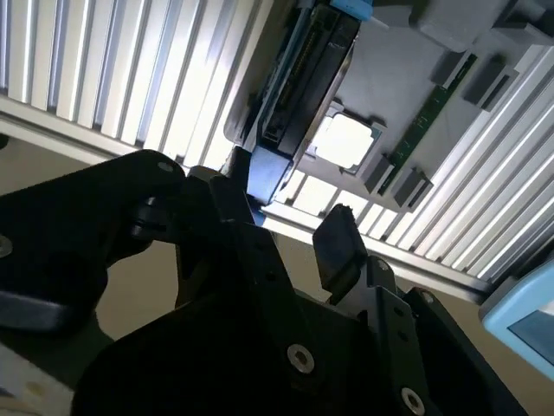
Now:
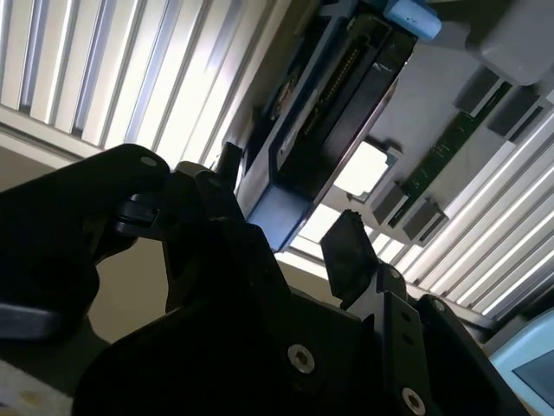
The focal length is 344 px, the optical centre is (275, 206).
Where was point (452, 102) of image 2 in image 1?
[427, 77]
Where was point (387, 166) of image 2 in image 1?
[373, 140]
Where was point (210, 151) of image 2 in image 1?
[214, 136]
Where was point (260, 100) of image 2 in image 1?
[255, 88]
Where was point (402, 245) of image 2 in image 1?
[396, 214]
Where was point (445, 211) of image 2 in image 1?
[432, 178]
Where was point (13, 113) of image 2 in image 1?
[42, 114]
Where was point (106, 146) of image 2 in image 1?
[122, 138]
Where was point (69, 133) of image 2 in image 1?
[90, 128]
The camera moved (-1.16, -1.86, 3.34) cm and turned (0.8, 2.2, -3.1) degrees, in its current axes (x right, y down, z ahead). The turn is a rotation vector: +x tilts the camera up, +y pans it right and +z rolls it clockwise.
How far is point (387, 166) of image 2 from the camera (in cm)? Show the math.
In image 1: (373, 140)
Lens distortion: small
Corrected for the turn = (373, 140) rotated by (-0.8, -2.2, 3.1) degrees = (362, 151)
Parallax in x = 362 - 387 = -25 px
Pixels from centre = 362 - 275 = 87 px
Depth = (focal length * move right - pixels from centre * move ahead) / parallax = (344 * (-1.16) - 87 * 3.34) / (-25) = (-399.04 - 290.58) / (-25) = -689.62 / (-25) = 27.6 cm
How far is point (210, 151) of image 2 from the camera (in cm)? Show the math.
In image 1: (214, 136)
Lens distortion: small
Corrected for the turn = (214, 136) rotated by (-0.8, -2.2, 3.1) degrees = (204, 137)
Parallax in y = 137 - 151 = -14 px
Pixels from centre = 137 - 206 = -69 px
Depth = (focal length * move down - pixels from centre * move ahead) / parallax = (344 * (-1.86) - (-69) * 3.34) / (-14) = (-639.84 - (-230.46)) / (-14) = -409.38 / (-14) = 29.2 cm
